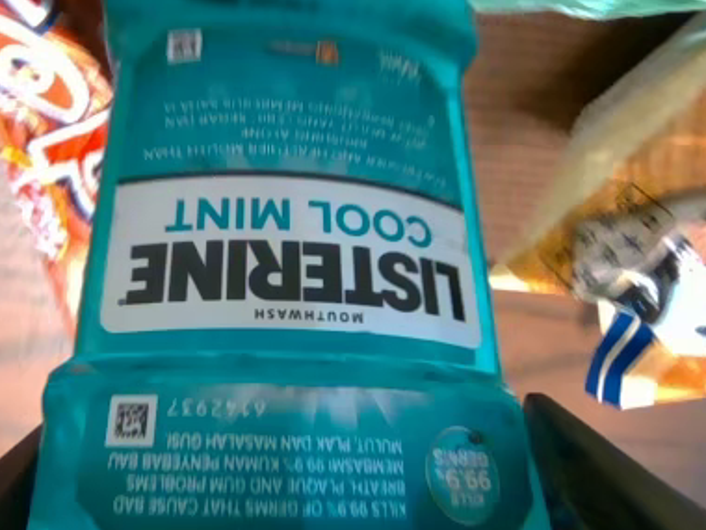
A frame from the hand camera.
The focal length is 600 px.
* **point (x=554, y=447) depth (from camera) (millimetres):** 81
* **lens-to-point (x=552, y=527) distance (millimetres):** 81
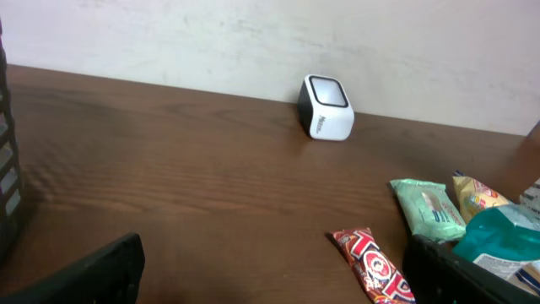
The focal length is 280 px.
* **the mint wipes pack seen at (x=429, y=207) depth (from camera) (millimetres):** 362
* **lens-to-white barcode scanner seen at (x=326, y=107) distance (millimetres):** 499
